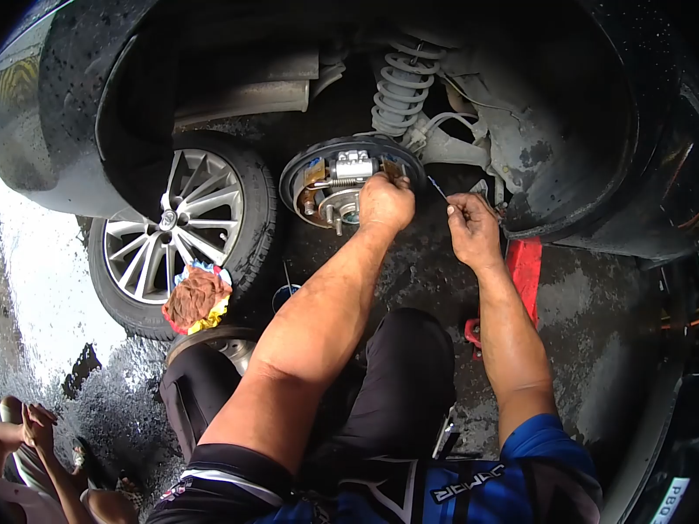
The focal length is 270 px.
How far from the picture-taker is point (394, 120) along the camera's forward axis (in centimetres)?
52.4

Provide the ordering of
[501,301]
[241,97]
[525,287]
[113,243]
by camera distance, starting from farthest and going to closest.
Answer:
[525,287] > [113,243] > [241,97] > [501,301]

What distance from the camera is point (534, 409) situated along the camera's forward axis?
0.804 ft

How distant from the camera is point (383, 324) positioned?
527 mm

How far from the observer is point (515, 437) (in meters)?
0.24

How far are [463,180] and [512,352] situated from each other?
2.912ft

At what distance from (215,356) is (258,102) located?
494mm

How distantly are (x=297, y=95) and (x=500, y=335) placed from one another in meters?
0.56

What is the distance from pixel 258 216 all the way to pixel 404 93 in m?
0.42

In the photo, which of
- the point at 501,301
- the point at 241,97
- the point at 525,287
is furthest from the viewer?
the point at 525,287

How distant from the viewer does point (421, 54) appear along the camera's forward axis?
353 mm

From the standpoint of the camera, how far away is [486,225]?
1.124 feet

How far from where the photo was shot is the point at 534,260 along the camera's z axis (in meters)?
0.74

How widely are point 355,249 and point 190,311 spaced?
40.5 centimetres

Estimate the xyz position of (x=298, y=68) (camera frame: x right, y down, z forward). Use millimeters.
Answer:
(-95, -368, 405)

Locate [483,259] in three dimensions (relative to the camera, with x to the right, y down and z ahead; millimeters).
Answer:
(195, -5, 356)

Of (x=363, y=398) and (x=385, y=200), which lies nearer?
(x=385, y=200)

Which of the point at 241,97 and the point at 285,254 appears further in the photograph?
the point at 285,254

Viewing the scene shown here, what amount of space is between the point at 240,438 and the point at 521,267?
0.86 metres

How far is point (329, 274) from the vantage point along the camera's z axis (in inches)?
12.22

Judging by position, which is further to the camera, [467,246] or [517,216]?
[517,216]

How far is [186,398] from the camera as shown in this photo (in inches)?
13.19

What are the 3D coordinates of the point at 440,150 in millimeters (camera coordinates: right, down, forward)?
(228, -284, 611)
